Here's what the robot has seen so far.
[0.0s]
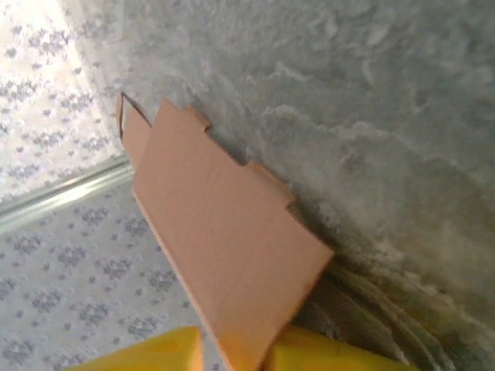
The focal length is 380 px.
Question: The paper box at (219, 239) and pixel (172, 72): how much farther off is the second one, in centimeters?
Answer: 3.1 cm.

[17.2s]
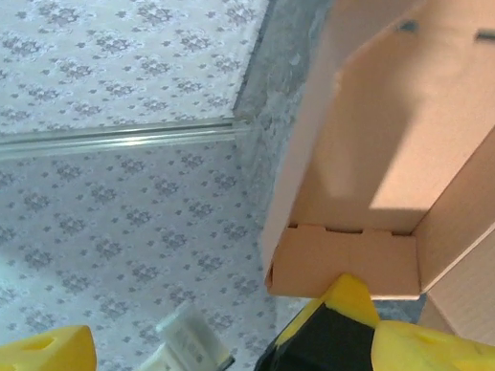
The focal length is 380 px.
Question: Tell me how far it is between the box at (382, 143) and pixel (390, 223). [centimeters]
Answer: 7.1 cm.

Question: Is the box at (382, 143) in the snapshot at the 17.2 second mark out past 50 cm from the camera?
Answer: No.

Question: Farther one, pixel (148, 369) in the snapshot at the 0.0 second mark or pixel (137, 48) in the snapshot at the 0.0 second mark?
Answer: Pixel (137, 48) in the snapshot at the 0.0 second mark.

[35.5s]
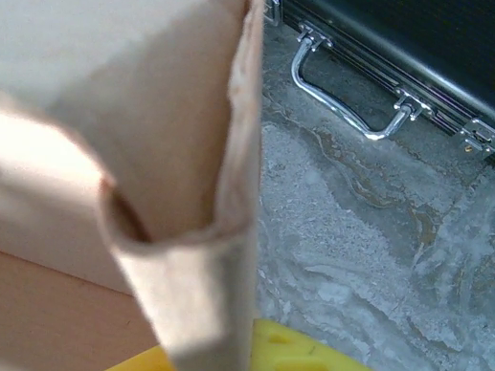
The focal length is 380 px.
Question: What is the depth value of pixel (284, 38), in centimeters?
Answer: 34.6 cm.

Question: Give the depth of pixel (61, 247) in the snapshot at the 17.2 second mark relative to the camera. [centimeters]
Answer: 70.2 cm.

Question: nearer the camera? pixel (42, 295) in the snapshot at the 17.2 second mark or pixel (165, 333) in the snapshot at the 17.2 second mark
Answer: Pixel (165, 333) in the snapshot at the 17.2 second mark.

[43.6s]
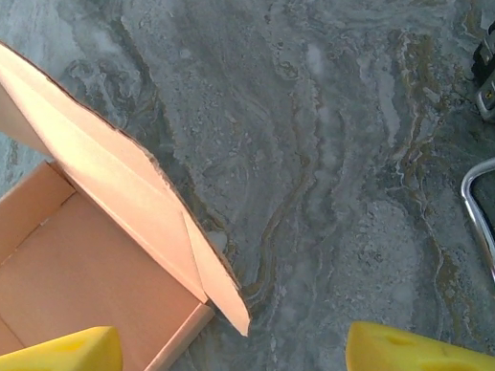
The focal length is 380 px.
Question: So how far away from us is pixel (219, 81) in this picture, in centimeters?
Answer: 32.2 cm.

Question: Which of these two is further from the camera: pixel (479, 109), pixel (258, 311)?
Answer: Pixel (479, 109).

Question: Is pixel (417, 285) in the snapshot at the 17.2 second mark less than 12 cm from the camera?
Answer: No.

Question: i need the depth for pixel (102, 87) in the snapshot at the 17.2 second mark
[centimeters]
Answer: 66.2 cm.

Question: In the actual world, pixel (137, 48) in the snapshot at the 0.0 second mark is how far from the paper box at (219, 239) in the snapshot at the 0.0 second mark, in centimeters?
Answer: 11.1 cm.

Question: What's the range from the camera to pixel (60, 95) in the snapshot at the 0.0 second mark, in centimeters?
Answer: 53.6 cm.

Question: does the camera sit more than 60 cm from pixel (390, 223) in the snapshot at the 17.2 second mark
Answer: No.

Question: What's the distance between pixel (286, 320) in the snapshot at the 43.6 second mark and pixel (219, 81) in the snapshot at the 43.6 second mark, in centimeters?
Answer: 20.1 cm.

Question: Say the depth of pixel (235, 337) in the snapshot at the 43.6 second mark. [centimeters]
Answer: 23.4 cm.

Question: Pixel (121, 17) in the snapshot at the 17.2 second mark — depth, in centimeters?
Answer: 53.4 cm.

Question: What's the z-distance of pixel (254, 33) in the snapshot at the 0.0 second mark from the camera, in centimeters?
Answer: 7.0 cm.

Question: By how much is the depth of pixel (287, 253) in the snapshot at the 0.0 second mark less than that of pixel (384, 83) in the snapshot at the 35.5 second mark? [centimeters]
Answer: 22.1 cm.

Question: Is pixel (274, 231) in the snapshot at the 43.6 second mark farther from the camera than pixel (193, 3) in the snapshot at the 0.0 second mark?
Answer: Yes.

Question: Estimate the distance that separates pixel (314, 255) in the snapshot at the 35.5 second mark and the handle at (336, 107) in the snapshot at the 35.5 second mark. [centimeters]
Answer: 12.2 cm.

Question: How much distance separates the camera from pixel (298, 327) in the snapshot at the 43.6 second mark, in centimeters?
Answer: 23.4 cm.

